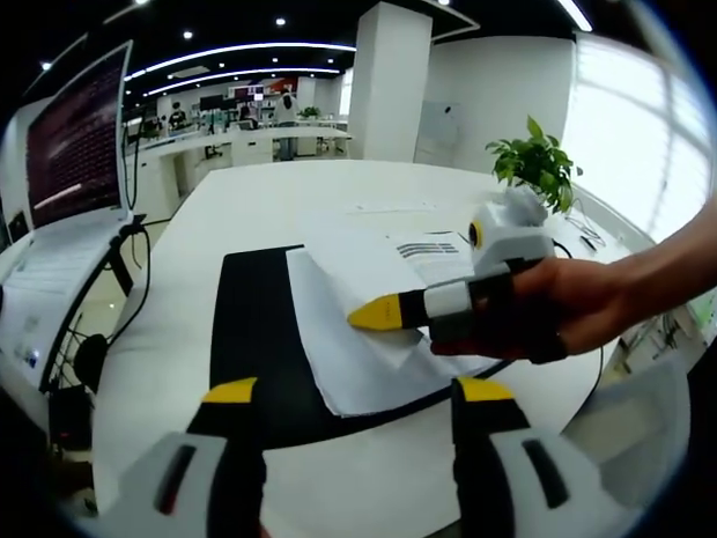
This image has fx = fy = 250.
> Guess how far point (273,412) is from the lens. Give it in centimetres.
The distance between the lens and point (273,412) is 19 centimetres.
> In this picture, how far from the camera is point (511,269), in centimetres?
The distance between the lens and point (511,269) is 16 centimetres.
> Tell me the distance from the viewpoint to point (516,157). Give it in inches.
From the viewpoint of this photo, point (516,157) is 28 inches away.
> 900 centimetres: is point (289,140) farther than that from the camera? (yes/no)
No
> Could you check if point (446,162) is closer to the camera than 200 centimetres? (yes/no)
No
